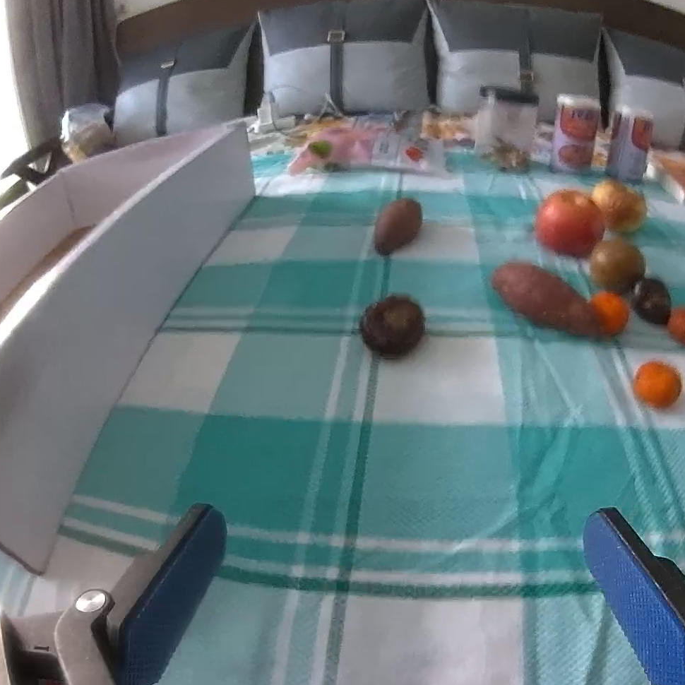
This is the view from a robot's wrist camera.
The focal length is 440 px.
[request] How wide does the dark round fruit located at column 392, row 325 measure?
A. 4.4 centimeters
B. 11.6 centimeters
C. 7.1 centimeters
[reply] A
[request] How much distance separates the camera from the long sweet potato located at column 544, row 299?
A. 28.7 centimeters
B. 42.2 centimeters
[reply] A
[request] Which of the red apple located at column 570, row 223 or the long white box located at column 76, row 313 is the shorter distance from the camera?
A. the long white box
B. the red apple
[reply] A
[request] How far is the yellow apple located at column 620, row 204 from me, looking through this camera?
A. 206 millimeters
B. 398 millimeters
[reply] B
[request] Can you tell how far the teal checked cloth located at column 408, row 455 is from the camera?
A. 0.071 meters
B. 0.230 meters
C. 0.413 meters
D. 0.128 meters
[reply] B
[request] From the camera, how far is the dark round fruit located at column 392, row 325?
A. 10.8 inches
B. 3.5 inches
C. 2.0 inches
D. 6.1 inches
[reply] A
